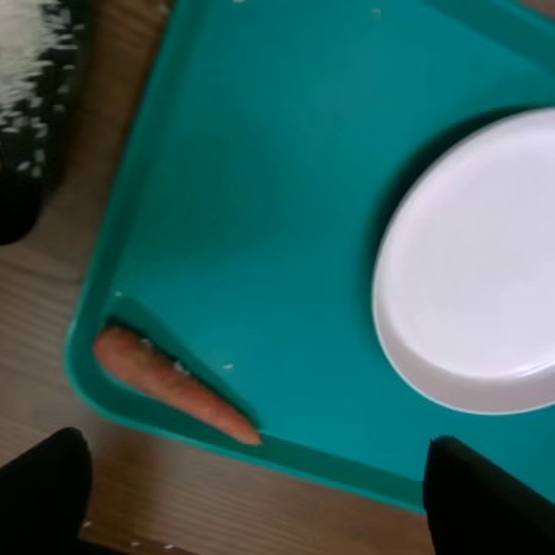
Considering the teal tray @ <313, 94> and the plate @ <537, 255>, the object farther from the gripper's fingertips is the plate.
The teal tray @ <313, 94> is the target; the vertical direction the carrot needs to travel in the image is up.
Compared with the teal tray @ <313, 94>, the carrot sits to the left in the photo.
